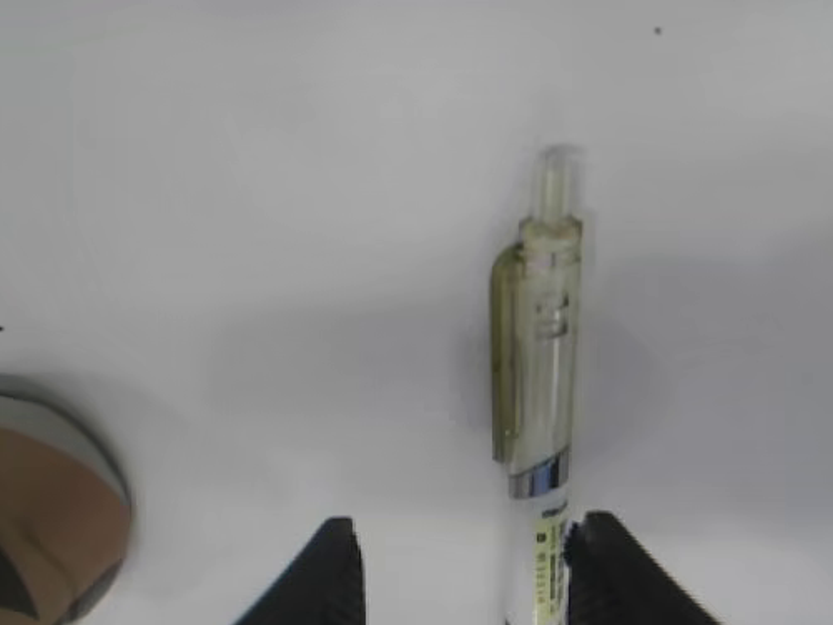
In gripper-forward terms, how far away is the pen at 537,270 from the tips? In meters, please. Roughly 0.031 meters.
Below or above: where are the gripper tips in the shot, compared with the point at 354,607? In the shot, the gripper tips are above the point at 354,607.
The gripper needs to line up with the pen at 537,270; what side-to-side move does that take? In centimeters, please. That's 1.4 centimeters to the right.
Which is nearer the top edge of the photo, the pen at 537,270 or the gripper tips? The pen at 537,270 is nearer the top of the photo than the gripper tips.
